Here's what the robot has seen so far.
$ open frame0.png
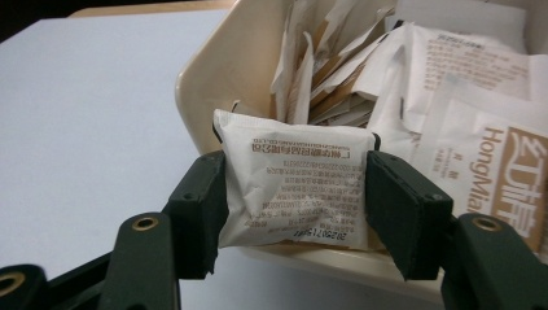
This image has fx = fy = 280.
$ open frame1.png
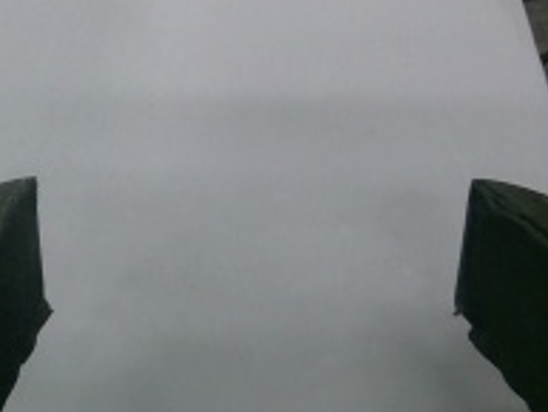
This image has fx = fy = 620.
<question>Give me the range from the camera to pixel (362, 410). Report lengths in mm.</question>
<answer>117 mm</answer>
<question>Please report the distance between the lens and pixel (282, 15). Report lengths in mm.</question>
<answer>164 mm</answer>
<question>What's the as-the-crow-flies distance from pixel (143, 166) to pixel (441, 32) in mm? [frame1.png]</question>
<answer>83 mm</answer>
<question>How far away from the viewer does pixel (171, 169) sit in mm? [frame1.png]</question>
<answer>141 mm</answer>
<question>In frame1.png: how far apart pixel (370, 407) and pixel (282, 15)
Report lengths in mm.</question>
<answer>101 mm</answer>
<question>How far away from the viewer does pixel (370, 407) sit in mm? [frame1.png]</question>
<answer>117 mm</answer>
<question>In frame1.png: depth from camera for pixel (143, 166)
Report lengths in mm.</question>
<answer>141 mm</answer>
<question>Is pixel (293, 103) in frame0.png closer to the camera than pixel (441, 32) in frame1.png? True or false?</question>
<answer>true</answer>
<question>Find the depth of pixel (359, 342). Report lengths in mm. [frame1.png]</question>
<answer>123 mm</answer>
